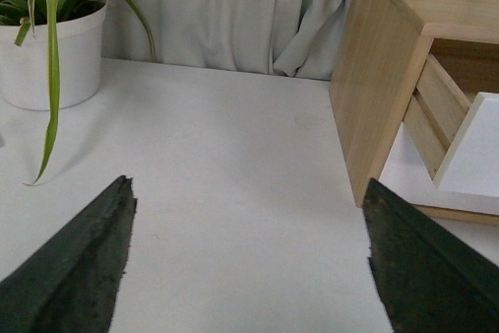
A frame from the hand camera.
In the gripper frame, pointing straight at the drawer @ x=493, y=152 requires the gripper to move down.
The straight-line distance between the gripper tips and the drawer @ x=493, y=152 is 23 centimeters.
